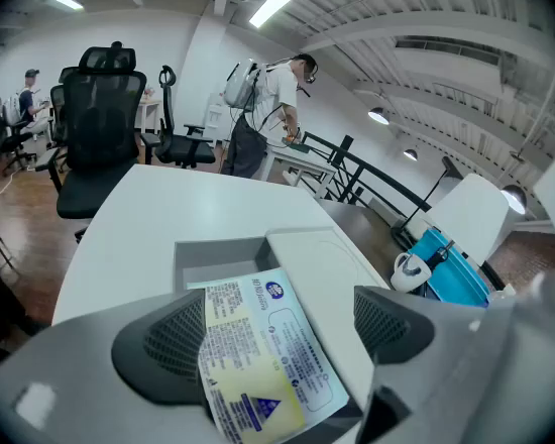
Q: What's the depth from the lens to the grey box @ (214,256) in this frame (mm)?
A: 203mm
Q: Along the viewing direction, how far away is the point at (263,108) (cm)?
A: 94.8cm
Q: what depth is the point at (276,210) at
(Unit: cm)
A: 42.2cm
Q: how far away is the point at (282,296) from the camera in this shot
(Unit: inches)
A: 6.2in
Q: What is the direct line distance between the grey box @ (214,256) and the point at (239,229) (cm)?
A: 11.1cm
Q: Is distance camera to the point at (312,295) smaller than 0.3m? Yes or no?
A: Yes
